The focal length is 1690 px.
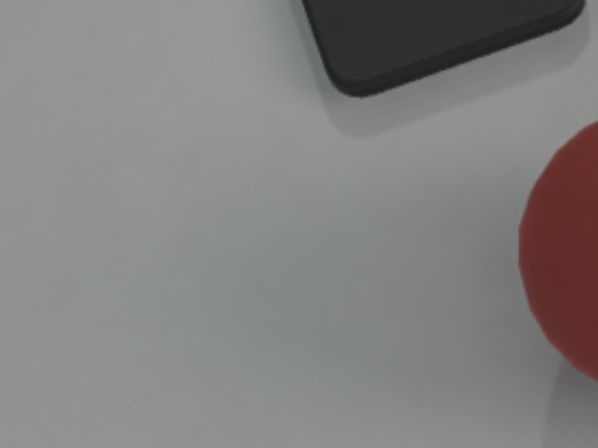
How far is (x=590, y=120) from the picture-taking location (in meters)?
0.475

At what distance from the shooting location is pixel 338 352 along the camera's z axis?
463mm

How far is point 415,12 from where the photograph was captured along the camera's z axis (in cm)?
48.8

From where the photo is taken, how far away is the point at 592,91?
1.567 ft

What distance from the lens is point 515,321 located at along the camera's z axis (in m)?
0.457
